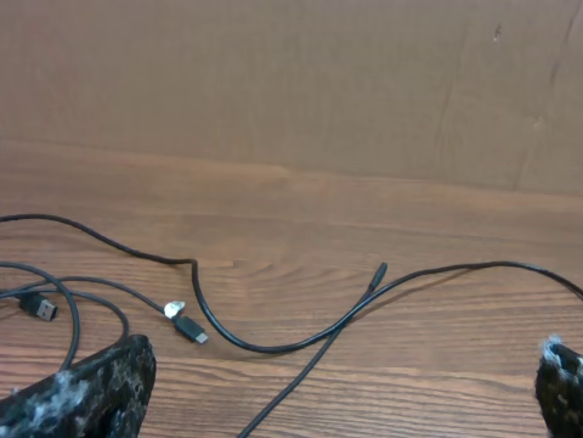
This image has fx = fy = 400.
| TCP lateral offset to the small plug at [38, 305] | left 9 in |
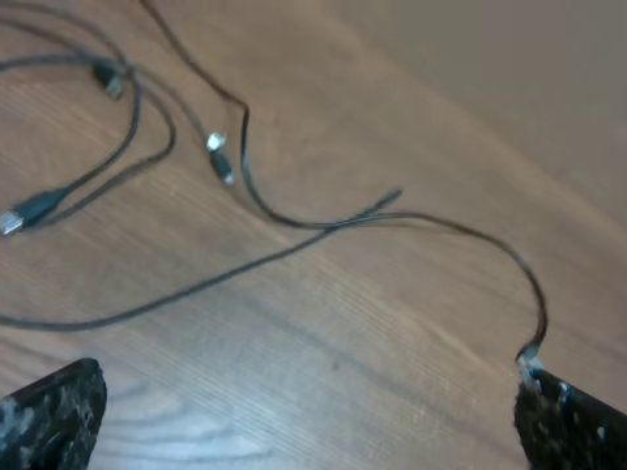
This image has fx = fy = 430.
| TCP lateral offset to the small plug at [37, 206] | left 7 in |
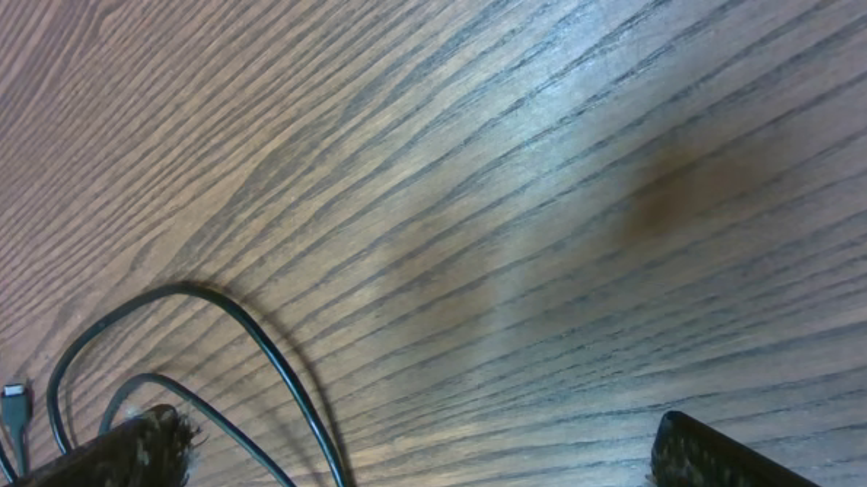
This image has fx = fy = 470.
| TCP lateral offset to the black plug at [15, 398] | left 10 in |
